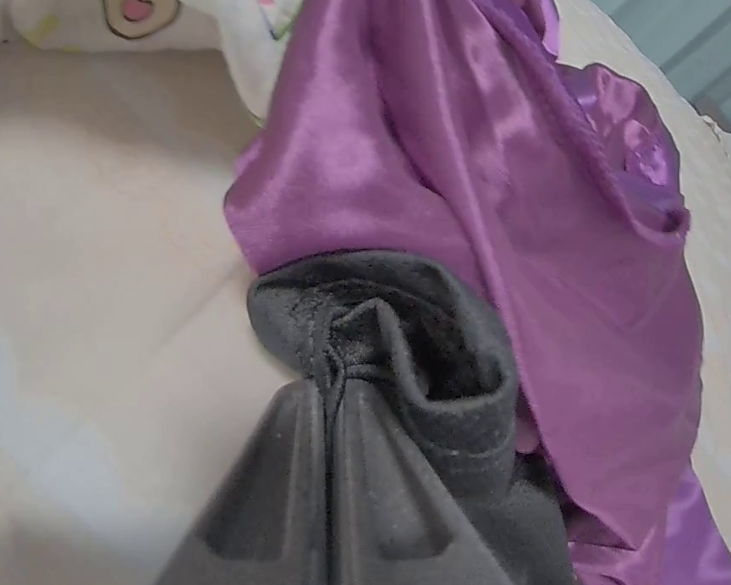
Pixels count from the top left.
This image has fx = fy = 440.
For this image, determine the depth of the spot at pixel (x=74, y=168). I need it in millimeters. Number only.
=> 89
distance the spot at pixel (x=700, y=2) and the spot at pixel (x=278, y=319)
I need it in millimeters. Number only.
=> 1410
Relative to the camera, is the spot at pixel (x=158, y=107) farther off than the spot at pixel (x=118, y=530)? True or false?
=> True
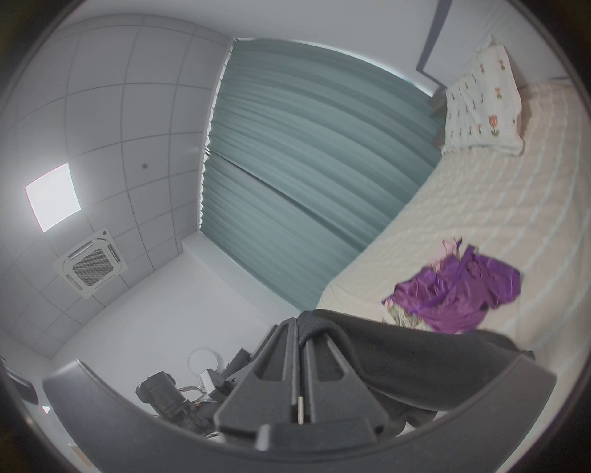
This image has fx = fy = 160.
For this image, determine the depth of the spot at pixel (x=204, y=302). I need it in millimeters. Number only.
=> 2466
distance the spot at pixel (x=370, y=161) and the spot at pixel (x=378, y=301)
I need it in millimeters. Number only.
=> 1184
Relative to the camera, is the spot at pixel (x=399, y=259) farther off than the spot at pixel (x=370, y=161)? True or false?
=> False
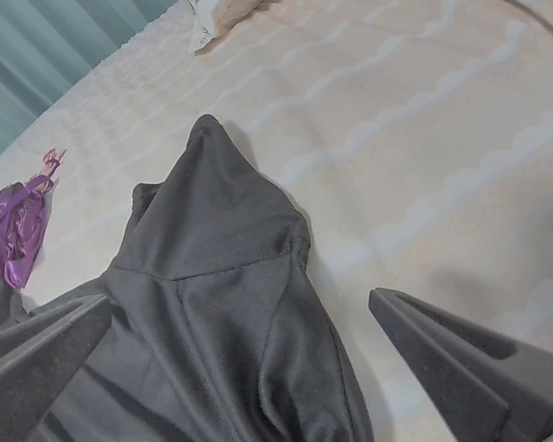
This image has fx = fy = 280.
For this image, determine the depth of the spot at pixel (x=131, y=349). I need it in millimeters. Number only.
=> 188
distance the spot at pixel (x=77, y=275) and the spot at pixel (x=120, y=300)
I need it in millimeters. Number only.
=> 103
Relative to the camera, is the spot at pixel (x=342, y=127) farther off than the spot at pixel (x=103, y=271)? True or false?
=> False
